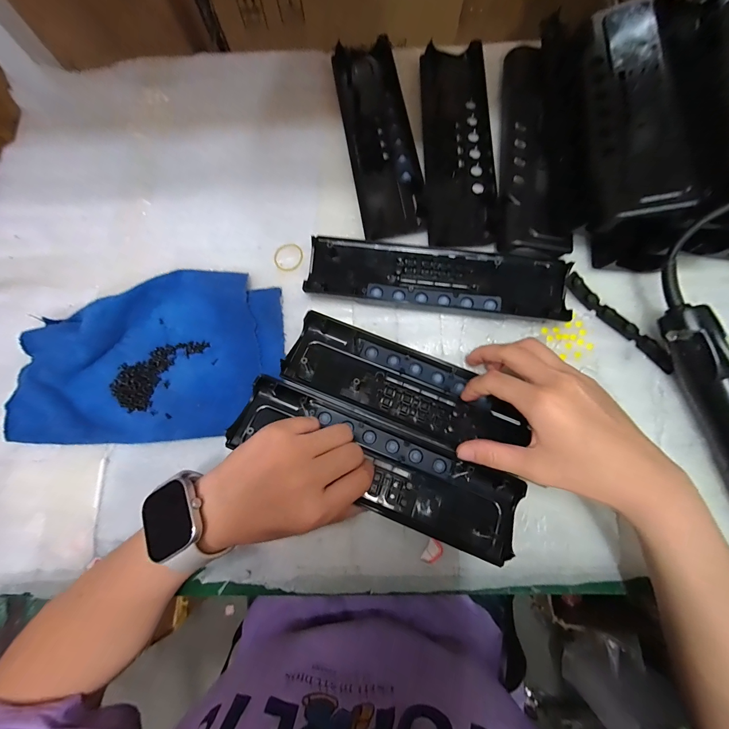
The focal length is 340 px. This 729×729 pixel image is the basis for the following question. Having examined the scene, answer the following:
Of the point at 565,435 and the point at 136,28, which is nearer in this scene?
the point at 565,435

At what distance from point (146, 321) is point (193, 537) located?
8.62 inches

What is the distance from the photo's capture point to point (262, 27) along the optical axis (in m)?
0.752

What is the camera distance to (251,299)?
32.5cm

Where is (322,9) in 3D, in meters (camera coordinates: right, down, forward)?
(-0.091, -0.776, 0.738)

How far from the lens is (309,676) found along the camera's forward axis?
0.791ft

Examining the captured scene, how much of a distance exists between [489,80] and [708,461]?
1.431 ft

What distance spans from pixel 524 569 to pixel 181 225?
466 millimetres

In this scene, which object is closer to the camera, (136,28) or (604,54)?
(604,54)

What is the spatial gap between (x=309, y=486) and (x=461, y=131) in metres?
0.393

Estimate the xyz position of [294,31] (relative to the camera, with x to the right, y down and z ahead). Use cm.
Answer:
(-15.7, -75.1, 76.1)

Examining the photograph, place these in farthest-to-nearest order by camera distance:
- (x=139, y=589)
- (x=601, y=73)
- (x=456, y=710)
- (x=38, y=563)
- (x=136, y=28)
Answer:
(x=136, y=28)
(x=601, y=73)
(x=38, y=563)
(x=139, y=589)
(x=456, y=710)

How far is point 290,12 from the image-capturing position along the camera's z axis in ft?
2.398

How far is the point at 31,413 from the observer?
0.309m

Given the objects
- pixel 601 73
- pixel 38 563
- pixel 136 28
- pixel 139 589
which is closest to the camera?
pixel 139 589

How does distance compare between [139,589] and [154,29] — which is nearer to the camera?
[139,589]

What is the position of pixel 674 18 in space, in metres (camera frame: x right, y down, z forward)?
(0.303, -0.337, 0.329)

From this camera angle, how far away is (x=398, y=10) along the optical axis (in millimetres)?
761

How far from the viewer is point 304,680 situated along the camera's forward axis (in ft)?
0.778

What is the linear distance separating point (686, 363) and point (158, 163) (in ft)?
1.812

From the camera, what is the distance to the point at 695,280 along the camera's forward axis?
12.82 inches

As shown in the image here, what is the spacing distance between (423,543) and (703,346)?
0.280m

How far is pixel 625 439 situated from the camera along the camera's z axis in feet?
0.735
